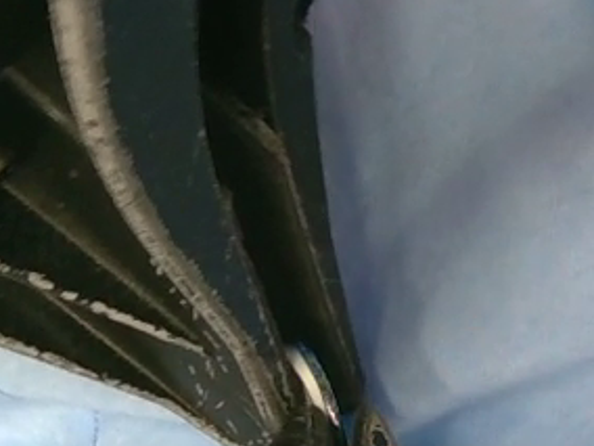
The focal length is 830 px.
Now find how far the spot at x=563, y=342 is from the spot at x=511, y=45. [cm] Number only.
6.6
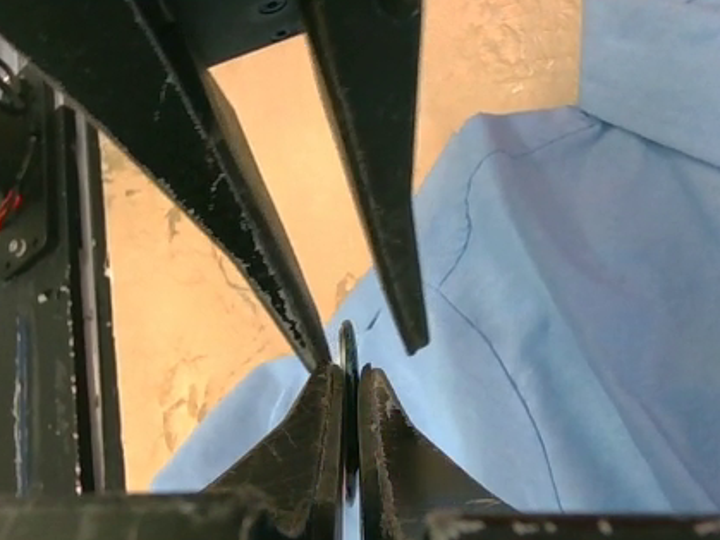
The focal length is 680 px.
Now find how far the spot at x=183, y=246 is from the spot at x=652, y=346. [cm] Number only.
28.2
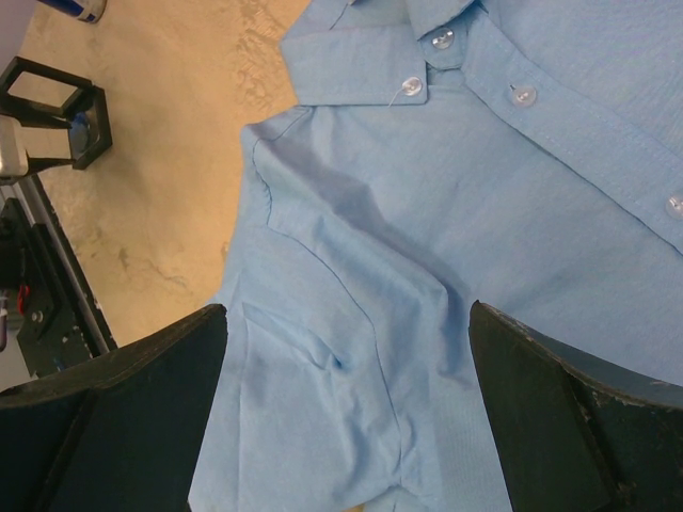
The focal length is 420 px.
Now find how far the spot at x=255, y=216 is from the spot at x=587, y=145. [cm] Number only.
21.7
